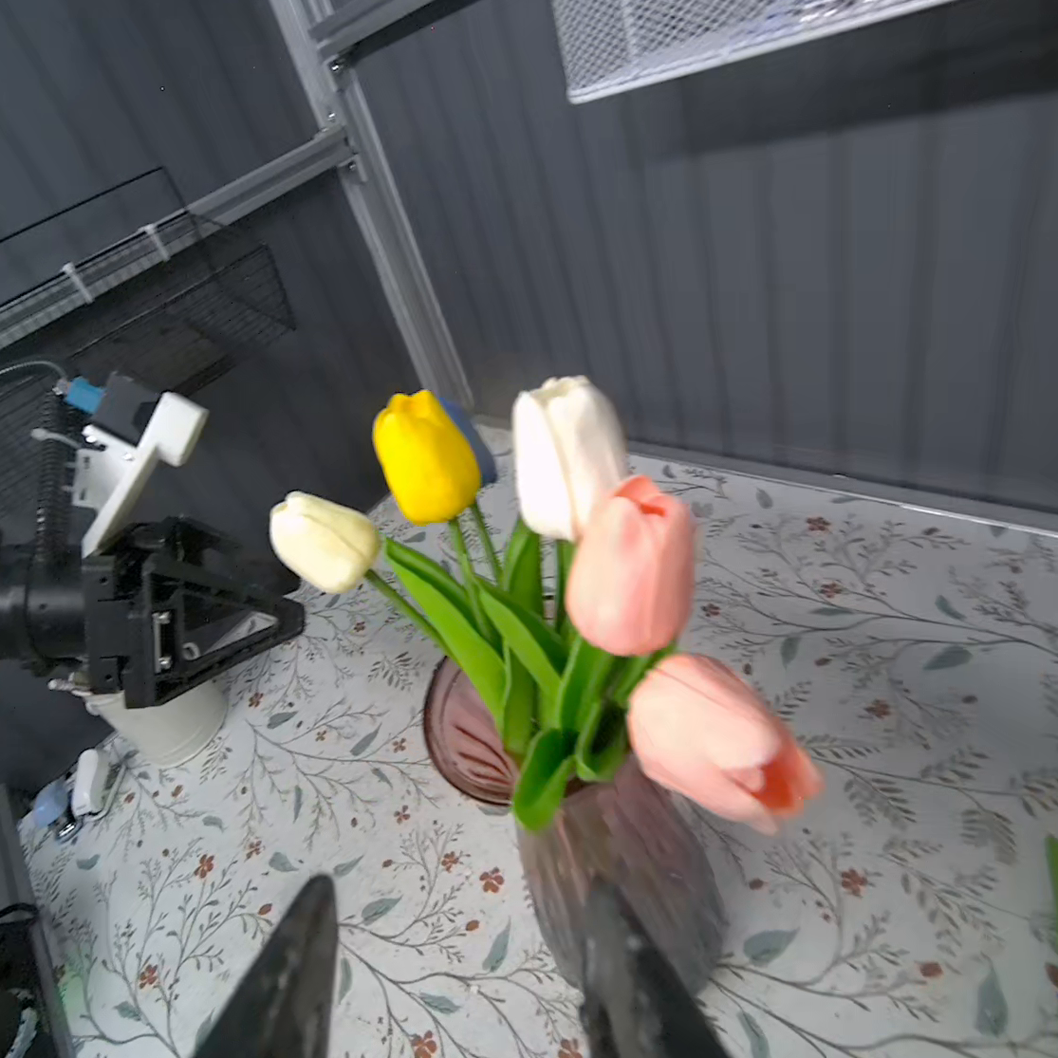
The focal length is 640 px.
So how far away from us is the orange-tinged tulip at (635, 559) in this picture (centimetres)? around 16.5 cm
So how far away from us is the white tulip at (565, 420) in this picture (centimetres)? around 18.5 cm
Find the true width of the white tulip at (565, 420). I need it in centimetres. around 3.5 cm
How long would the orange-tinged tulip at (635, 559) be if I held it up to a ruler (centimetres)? around 4.5 cm
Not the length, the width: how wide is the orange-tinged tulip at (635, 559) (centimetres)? around 3.2 cm
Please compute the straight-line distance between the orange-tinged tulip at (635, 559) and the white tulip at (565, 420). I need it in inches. around 1.8 in
